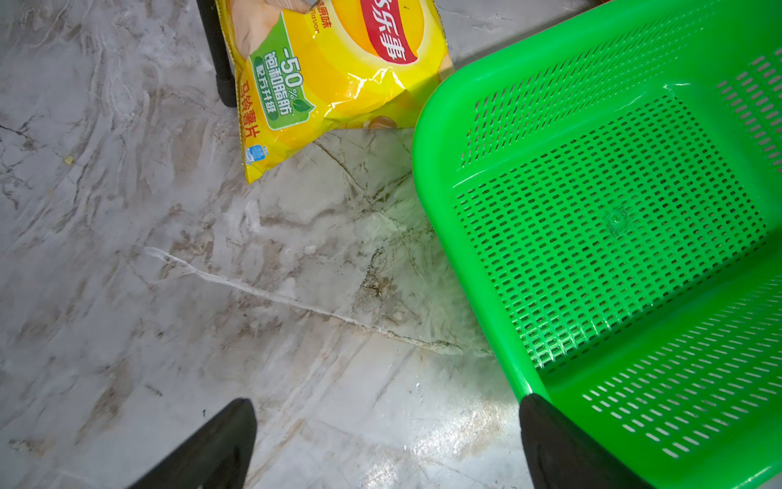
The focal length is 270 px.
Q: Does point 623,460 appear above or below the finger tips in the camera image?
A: Below.
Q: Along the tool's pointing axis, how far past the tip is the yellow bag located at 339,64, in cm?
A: 16cm.
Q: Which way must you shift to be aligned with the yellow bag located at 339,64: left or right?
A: Left.
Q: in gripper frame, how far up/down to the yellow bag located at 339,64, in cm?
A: Up: 11cm.
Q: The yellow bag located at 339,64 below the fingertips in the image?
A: No.
